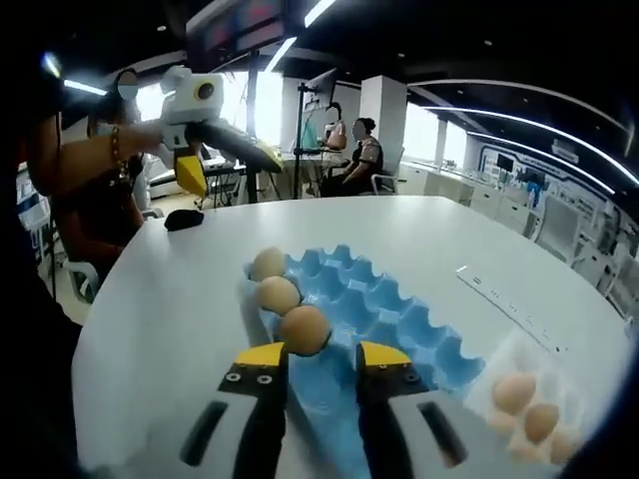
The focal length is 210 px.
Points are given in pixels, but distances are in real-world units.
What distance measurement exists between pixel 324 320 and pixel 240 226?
328mm

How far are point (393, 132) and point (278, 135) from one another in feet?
7.840

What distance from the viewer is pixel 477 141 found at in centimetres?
491.4

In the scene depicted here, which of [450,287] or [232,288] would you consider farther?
[450,287]

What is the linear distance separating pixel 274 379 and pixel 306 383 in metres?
0.069

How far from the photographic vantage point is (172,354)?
0.138 meters

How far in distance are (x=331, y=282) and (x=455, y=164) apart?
627.1cm

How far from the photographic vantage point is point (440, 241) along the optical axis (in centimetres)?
40.3

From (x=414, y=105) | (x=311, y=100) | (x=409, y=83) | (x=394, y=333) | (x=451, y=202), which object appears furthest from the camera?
(x=414, y=105)

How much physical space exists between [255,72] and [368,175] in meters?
1.479

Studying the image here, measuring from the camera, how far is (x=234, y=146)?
218 millimetres

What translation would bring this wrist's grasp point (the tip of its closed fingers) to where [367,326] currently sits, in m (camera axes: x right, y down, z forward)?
(0.028, 0.015, 0.039)

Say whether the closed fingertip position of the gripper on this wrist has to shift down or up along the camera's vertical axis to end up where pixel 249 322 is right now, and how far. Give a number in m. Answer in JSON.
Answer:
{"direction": "down", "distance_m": 0.024}

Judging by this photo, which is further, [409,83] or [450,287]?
[409,83]

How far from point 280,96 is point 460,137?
18.285ft

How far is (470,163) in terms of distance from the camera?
513.6 cm

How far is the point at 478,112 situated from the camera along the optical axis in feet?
10.870

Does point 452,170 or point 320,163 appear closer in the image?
point 320,163

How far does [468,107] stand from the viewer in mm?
3475

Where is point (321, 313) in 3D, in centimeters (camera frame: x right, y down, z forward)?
(0.0, 5.1, 15.0)

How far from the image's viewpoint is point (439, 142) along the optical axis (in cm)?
498.8

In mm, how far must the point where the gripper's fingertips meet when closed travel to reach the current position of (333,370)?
35

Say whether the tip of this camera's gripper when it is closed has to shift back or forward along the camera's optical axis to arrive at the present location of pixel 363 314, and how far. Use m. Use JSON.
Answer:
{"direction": "forward", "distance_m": 0.053}

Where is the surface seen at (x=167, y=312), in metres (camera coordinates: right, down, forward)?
(-0.177, 0.077, 0.182)

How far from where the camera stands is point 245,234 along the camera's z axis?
1.242 feet

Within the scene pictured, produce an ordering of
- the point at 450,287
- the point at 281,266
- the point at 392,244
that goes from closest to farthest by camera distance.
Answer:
1. the point at 281,266
2. the point at 450,287
3. the point at 392,244

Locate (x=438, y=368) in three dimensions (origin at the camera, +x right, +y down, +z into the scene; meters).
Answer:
(0.094, 0.100, 0.128)
